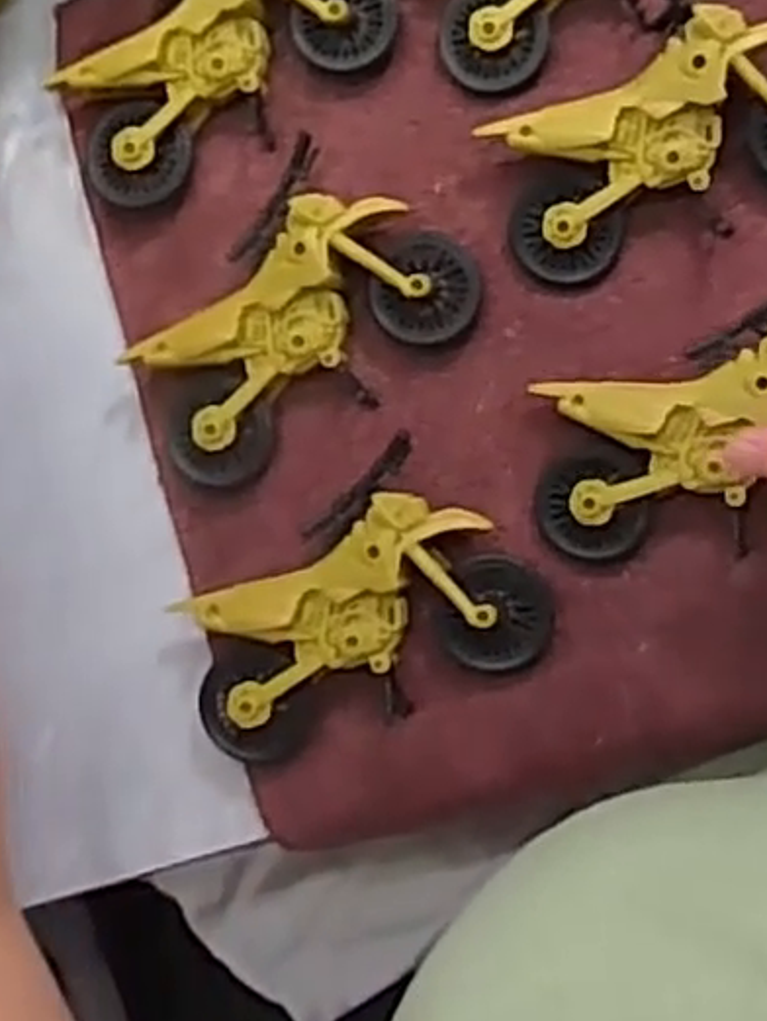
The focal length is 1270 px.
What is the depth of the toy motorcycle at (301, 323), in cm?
42.5
